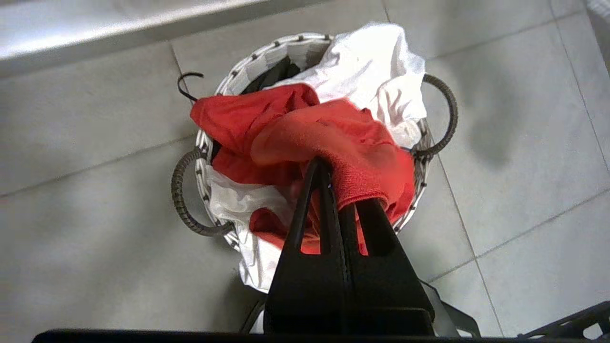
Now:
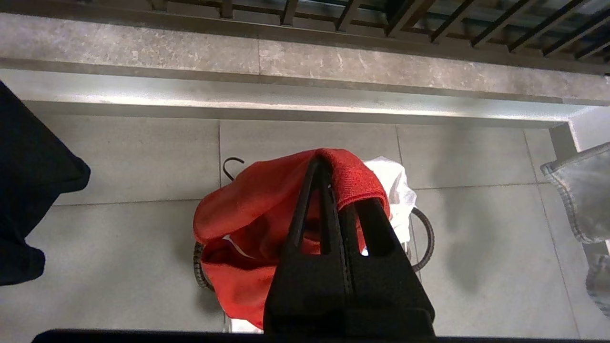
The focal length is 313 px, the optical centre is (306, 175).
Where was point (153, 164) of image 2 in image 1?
[113, 114]
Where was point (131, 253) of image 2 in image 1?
[128, 215]
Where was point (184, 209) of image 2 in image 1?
[166, 155]
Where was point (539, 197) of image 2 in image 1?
[558, 36]
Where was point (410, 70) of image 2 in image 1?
out of view
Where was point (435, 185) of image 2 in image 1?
[438, 53]
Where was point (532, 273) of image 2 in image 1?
[557, 123]
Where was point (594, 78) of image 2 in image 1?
out of view
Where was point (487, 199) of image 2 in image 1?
[500, 54]
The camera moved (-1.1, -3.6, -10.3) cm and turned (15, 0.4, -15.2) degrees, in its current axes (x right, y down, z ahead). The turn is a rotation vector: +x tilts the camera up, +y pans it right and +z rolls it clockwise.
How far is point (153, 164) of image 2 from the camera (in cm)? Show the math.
In image 1: (113, 114)
Lens distortion: small
Corrected for the turn = (113, 114) rotated by (-15, -0.4, 15.2) degrees = (128, 149)
Parallax in x = 128 - 153 = -25 px
Pixels from centre = 128 - 306 = -178 px
Depth = (focal length * move right - pixels from centre * move ahead) / parallax = (313 * (-1.1) - (-178) * (-10.3)) / (-25) = (-344.3 - 1833.4) / (-25) = -2177.7 / (-25) = 87.1 cm
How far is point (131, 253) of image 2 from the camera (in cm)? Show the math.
In image 1: (128, 215)
Lens distortion: small
Corrected for the turn = (128, 215) rotated by (-15, -0.4, 15.2) degrees = (100, 250)
Parallax in x = 100 - 131 = -31 px
Pixels from centre = 100 - 306 = -206 px
Depth = (focal length * move right - pixels from centre * move ahead) / parallax = (313 * (-1.1) - (-206) * (-10.3)) / (-31) = (-344.3 - 2121.8) / (-31) = -2466.1 / (-31) = 79.6 cm
